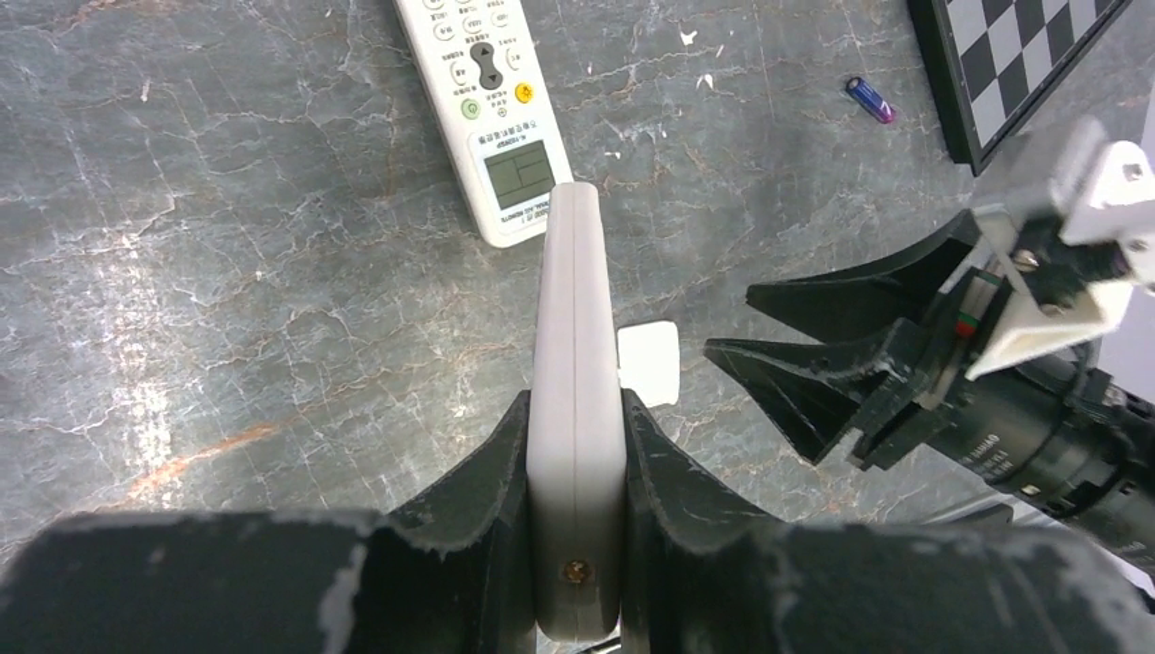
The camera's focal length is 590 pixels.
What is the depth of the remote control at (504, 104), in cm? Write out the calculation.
Actual span ≈ 4.9 cm
Endpoints: (441, 127), (546, 90)
Span in the image = √((546 - 441)² + (127 - 90)²) = 111 px
Distance from the camera = focal length · actual span / span in the image = 590 · 4.9 / 111 = 26.0 cm
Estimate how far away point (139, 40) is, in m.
0.202
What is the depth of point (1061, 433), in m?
0.211
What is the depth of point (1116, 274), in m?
0.154
